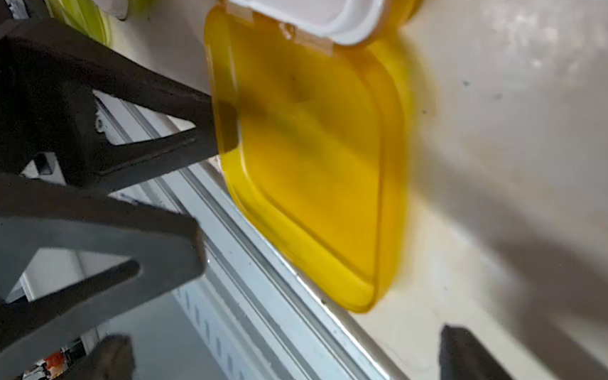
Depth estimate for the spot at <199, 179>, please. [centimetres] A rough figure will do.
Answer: 21
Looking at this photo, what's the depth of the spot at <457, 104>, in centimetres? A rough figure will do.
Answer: 9
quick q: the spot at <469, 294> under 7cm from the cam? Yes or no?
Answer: No.
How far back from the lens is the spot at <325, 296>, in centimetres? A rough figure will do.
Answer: 16
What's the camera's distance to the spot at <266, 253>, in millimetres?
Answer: 185
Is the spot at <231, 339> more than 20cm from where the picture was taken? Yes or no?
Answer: Yes.
